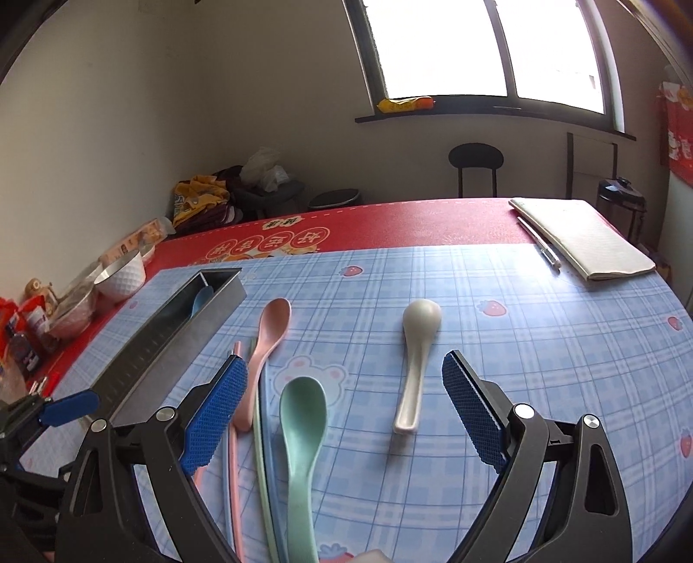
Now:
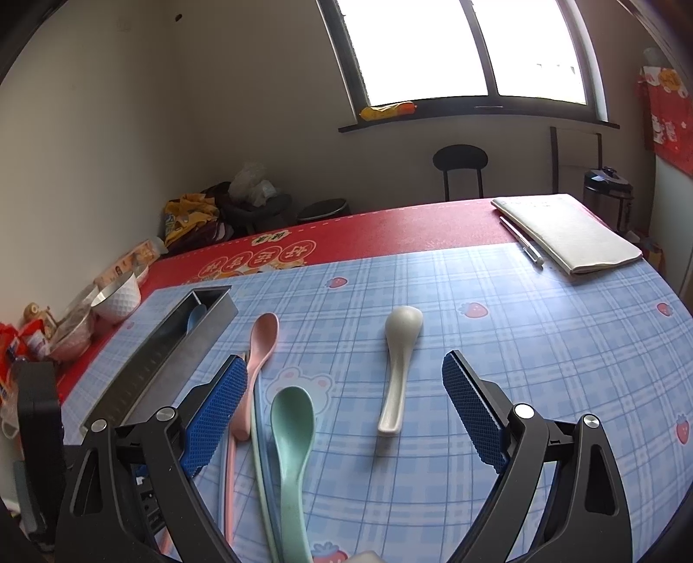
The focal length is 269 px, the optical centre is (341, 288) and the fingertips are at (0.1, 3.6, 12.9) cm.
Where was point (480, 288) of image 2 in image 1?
[498, 286]
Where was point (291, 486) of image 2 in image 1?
[300, 483]
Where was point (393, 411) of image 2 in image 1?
[410, 407]
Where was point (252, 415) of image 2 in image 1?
[256, 405]
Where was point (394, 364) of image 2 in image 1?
[412, 358]
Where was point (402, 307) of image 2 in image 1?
[420, 300]
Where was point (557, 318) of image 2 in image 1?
[574, 322]
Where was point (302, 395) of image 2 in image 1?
[314, 386]
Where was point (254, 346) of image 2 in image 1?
[262, 332]
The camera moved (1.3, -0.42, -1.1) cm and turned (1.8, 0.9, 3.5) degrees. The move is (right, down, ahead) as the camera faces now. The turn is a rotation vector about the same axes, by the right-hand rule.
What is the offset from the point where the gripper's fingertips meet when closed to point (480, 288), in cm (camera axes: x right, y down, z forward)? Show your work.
Same point in image 1: (498, 286)
Lens distortion: too large to triangulate
Estimated depth ≈ 27.0 cm
Right of the camera ≈ 15.4 cm
Down from the camera ≈ 0.0 cm
From the fingertips = (right, down, depth) - fingertips = (15.4, 0.0, 27.0) - (0.1, 3.6, 12.9) = (15.3, -3.6, 14.1) cm
Would closing now pinch that exact spot? no
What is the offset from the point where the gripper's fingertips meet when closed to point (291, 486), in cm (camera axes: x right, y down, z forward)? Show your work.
Same point in image 1: (300, 483)
Lens distortion: too large to triangulate
Estimated depth ≈ 13.4 cm
Right of the camera ≈ -3.2 cm
Down from the camera ≈ 12.6 cm
From the fingertips = (right, down, depth) - fingertips = (-3.2, 12.6, 13.4) - (0.1, 3.6, 12.9) = (-3.3, 9.0, 0.5) cm
Would closing now pinch that exact spot? no
